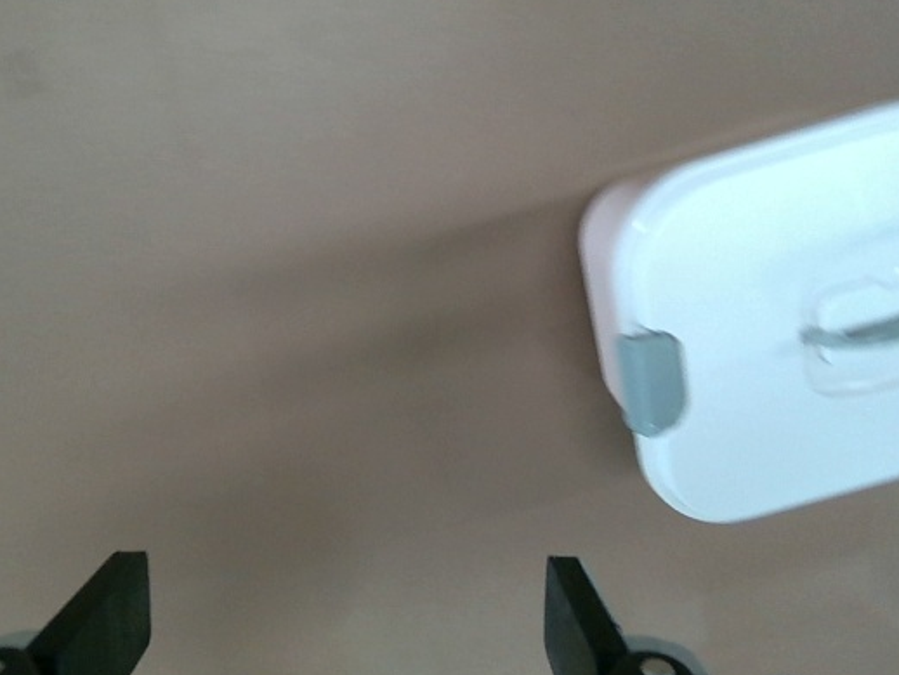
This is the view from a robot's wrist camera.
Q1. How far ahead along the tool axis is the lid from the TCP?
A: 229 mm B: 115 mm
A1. A

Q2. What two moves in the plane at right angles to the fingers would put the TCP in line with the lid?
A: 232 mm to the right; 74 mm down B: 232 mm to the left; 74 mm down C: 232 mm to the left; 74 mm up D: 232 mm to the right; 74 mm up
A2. D

